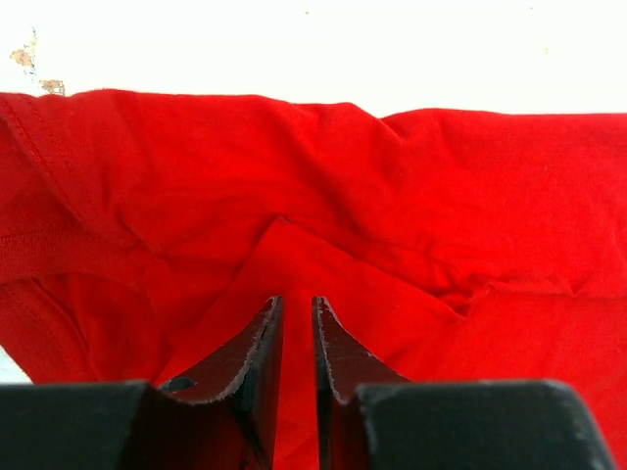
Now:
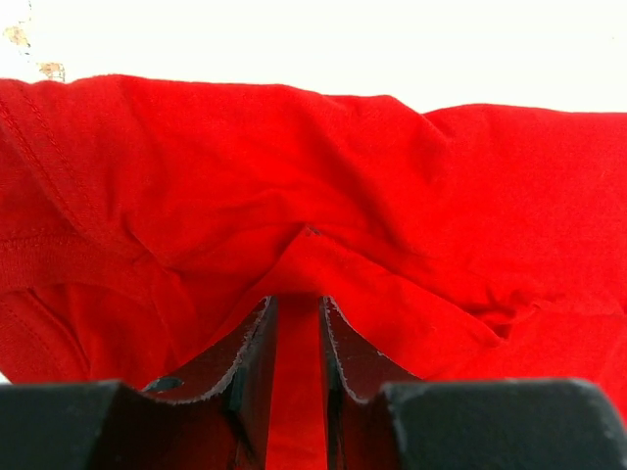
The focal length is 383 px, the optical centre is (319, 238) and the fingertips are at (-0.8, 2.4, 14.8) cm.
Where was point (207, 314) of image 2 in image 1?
[194, 297]
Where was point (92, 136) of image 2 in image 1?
[90, 141]
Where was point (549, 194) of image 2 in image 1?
[497, 187]
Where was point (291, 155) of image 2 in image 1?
[265, 155]
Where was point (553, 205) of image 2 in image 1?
[502, 196]
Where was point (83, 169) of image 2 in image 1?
[83, 169]
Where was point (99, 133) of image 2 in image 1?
[96, 138]
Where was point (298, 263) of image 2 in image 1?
[274, 250]
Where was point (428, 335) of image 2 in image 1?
[394, 315]
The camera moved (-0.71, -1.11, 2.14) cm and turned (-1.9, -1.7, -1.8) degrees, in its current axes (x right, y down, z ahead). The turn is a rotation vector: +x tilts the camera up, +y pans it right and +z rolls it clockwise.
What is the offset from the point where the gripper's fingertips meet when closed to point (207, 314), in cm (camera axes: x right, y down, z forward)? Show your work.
Match in image 1: (194, 297)
Lens distortion: small
Corrected for the turn = (194, 297) rotated by (1.9, 1.7, 1.8) degrees = (205, 280)
Parallax in y = 280 - 314 = -34 px
Pixels from centre = 280 - 238 = 42 px
Depth = (focal length * move down - pixels from centre * move ahead) / parallax = (383 * (-1.11) - 42 * 2.14) / (-34) = (-425.13 - 89.88) / (-34) = -515.01 / (-34) = 15.1 cm
Right of the camera = (x - centre x) * depth / focal length = (207 - 319) * 15.1 / 383 = -4.4 cm
Down from the camera = (y - centre y) * depth / focal length = (314 - 238) * 15.1 / 383 = 3.0 cm
From the fingertips = (right, down, depth) - fingertips = (-4.4, 3.0, 15.1) - (-0.8, 2.4, 14.8) = (-3.6, 0.6, 0.3) cm
Is that point where the fingertips would close? maybe
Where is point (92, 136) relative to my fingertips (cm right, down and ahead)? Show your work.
Match in image 1: (90, 141)
Lens distortion: small
Corrected for the turn = (90, 141) rotated by (1.9, 1.7, 1.8) degrees = (106, 122)
Parallax in x = 106 - 92 = 14 px
Pixels from centre = 106 - 319 = -213 px
Depth = (focal length * move right - pixels from centre * move ahead) / parallax = (383 * (-0.71) - (-213) * 2.14) / 14 = (-271.93 - (-455.82)) / 14 = 183.89 / 14 = 13.1 cm
Right of the camera = (x - centre x) * depth / focal length = (92 - 319) * 13.1 / 383 = -7.8 cm
Down from the camera = (y - centre y) * depth / focal length = (136 - 238) * 13.1 / 383 = -3.5 cm
From the fingertips = (right, down, depth) - fingertips = (-7.8, -3.5, 13.1) - (-0.8, 2.4, 14.8) = (-7.0, -5.9, -1.7) cm
Is that point where the fingertips would close? no
